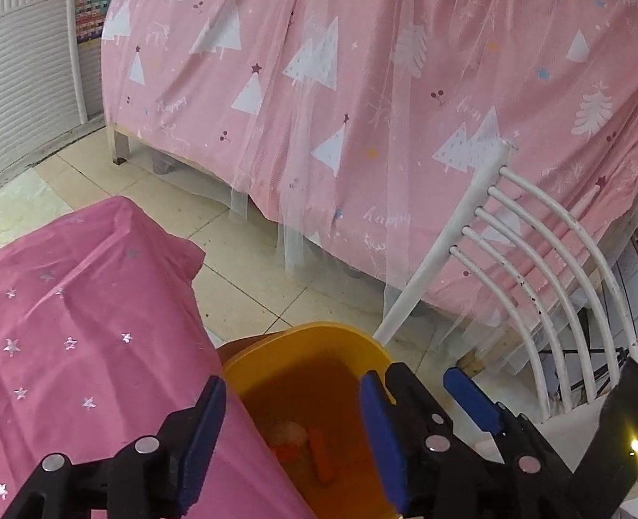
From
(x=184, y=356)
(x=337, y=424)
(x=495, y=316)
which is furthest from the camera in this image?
(x=495, y=316)

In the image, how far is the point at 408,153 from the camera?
86.3cm

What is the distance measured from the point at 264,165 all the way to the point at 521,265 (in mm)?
828

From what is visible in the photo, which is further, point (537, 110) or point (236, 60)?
point (236, 60)

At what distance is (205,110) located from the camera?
104.3cm

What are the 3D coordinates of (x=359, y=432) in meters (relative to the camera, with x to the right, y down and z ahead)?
(0.061, 0.239, 0.408)

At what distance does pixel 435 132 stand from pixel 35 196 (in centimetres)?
184.6

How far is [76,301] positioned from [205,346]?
0.340 ft

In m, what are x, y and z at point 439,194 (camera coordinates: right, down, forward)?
(0.346, -0.192, 0.887)

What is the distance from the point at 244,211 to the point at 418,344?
0.803 meters

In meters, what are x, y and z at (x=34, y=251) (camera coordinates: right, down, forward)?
(-0.240, -0.017, 0.200)

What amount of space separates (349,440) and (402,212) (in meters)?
0.661

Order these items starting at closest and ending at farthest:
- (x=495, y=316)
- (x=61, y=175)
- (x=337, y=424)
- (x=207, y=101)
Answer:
(x=337, y=424)
(x=495, y=316)
(x=207, y=101)
(x=61, y=175)

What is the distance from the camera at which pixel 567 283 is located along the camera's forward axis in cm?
65.4

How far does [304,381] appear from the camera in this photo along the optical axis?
1.369ft

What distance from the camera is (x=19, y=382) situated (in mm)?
134

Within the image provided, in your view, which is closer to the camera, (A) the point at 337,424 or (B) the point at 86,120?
(A) the point at 337,424

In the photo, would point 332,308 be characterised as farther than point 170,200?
No

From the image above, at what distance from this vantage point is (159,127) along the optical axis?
1.154 metres

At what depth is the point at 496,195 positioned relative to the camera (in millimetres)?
379

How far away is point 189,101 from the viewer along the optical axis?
3.436 feet

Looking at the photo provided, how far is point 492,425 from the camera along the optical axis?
171mm

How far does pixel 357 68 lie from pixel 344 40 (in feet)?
0.315
